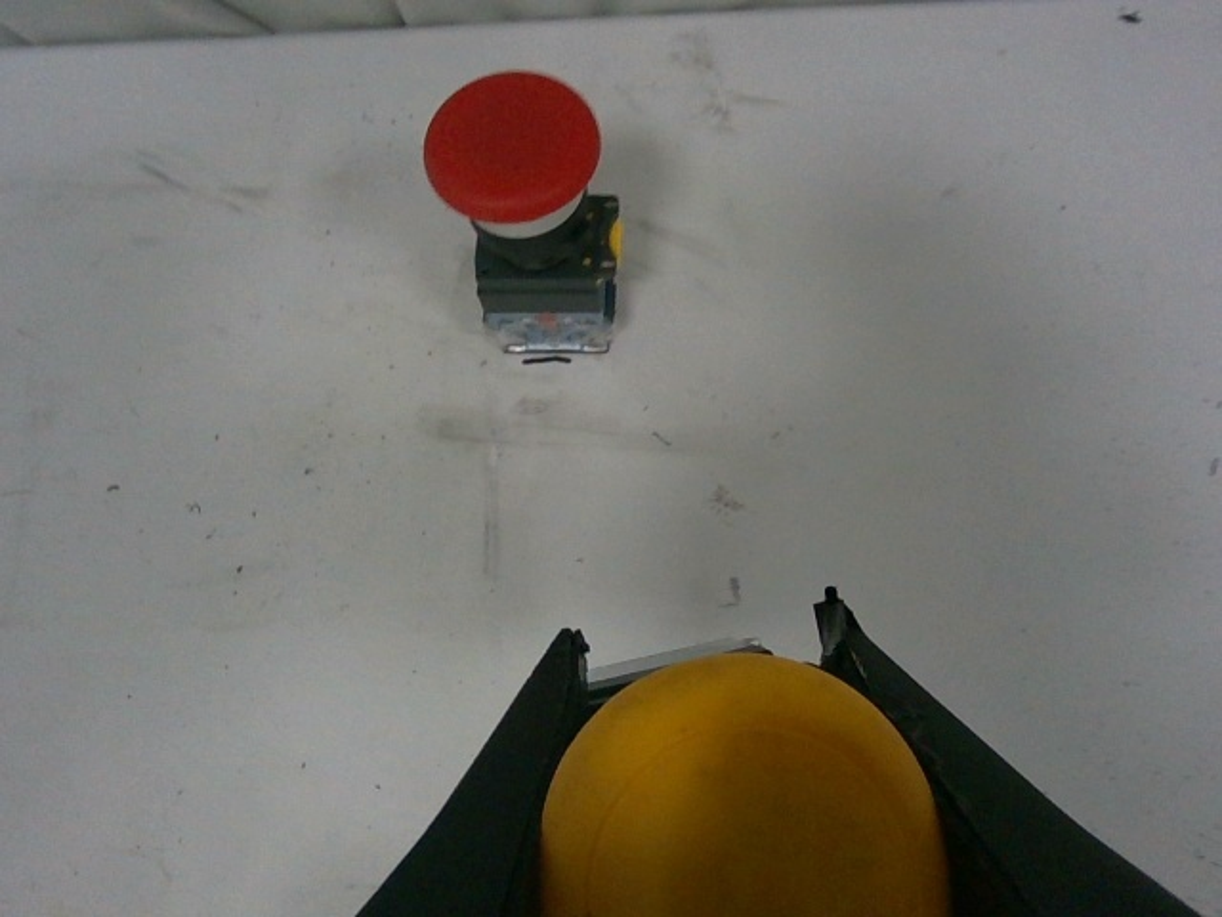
What's the distance from my viewpoint to the red-capped button in inches? Just the number.
Answer:
6.4
Ignore everything else; how wide is the red-capped button in inches? Just the number.
Answer:
1.5
